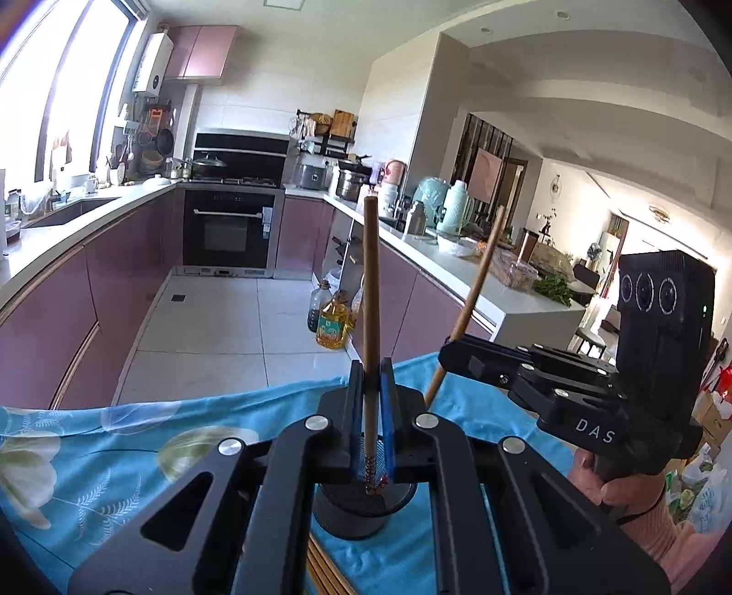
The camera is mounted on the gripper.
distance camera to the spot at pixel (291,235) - 2.3 m.
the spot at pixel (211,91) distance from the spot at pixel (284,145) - 1.0 m.
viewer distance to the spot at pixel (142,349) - 1.2 m.
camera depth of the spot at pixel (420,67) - 1.5 m.
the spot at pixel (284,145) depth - 2.3 m.
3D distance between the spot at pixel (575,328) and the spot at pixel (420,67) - 1.9 m.
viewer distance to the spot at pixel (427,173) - 1.7 m.
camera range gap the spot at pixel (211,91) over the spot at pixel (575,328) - 0.9 m.
